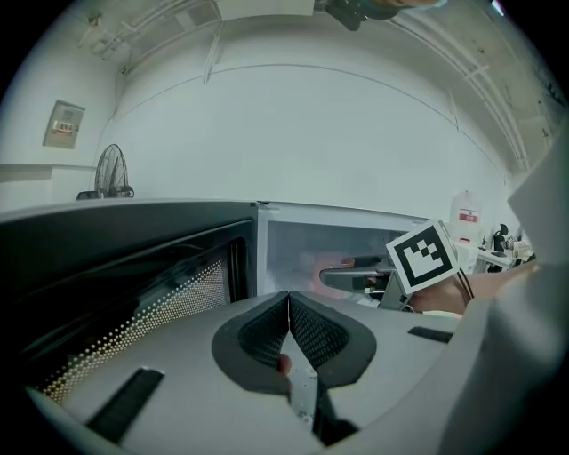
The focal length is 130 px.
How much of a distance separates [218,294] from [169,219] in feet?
0.362

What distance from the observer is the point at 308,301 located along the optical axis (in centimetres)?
8.7

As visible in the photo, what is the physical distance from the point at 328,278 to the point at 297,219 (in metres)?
0.104

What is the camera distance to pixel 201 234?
0.087 meters

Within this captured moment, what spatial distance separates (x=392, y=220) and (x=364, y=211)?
6.1 centimetres

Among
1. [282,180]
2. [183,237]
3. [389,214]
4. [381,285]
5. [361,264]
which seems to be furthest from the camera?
[282,180]

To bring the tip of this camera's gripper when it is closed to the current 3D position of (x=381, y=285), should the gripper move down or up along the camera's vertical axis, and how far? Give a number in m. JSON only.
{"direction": "down", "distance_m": 0.028}

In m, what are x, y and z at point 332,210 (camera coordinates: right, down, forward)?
(0.072, -0.025, 0.200)

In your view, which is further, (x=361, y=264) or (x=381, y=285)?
(x=361, y=264)

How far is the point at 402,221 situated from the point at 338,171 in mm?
167

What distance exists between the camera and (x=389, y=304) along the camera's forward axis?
14.0 cm

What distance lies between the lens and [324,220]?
205mm

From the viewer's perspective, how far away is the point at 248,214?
159 millimetres

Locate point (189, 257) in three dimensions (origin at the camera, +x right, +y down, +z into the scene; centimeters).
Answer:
(-6.6, 2.1, 8.0)

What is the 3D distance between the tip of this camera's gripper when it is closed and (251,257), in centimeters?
9.1

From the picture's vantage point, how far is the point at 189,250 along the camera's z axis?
7.9 centimetres

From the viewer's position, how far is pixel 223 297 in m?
0.145

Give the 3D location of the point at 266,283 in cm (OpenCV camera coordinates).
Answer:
(-3.7, 11.3, 25.4)

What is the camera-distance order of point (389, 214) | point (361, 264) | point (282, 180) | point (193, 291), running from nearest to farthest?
point (193, 291), point (389, 214), point (361, 264), point (282, 180)

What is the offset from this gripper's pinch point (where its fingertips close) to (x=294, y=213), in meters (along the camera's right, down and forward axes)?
(0.007, -0.073, 0.093)

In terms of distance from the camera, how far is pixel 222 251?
0.130m

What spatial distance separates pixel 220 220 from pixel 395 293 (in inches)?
8.75

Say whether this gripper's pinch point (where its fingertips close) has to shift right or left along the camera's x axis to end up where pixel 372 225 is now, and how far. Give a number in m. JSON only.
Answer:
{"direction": "right", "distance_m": 0.138}

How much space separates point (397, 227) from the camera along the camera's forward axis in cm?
20.0

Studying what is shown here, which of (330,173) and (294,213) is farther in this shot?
(330,173)

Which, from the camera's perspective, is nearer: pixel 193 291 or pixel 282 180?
pixel 193 291

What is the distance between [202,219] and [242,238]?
7.1 centimetres
